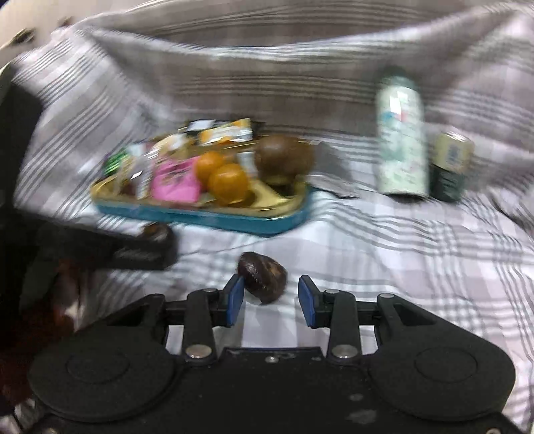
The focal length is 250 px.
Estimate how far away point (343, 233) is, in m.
0.22
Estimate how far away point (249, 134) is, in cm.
36.5
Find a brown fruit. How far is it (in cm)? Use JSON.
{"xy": [280, 157], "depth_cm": 25.8}
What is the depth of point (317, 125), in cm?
38.4
